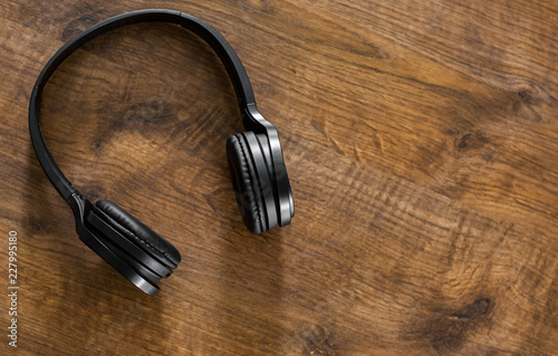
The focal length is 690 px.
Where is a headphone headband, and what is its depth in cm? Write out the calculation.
Position in the image: (114, 25)
Edge pixels: (29, 118), (228, 42)
Apparent span = sqrt((228 - 29)^2 + (118 - 42)^2) = 213 px
True span ≈ 15.1 cm
Distance = focal length * true span / apparent span = 690 * 15.1 / 213 = 48.9 cm
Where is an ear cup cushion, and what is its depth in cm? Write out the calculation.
Position in the image: (246, 184)
Edge pixels: (233, 135), (258, 232)
Apparent span = sqrt((258 - 233)^2 + (232 - 135)^2) = 100 px
True span ≈ 6.8 cm
Distance = focal length * true span / apparent span = 690 * 6.8 / 100 = 46.9 cm
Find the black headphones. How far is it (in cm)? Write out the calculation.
Position in the image: (241, 157)
Edge pixels: (76, 222), (259, 115)
Apparent span = sqrt((259 - 76)^2 + (222 - 115)^2) = 212 px
True span ≈ 14.2 cm
Distance = focal length * true span / apparent span = 690 * 14.2 / 212 = 46.2 cm
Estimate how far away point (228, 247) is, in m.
0.507
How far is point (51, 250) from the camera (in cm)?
50.0
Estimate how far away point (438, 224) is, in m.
0.519
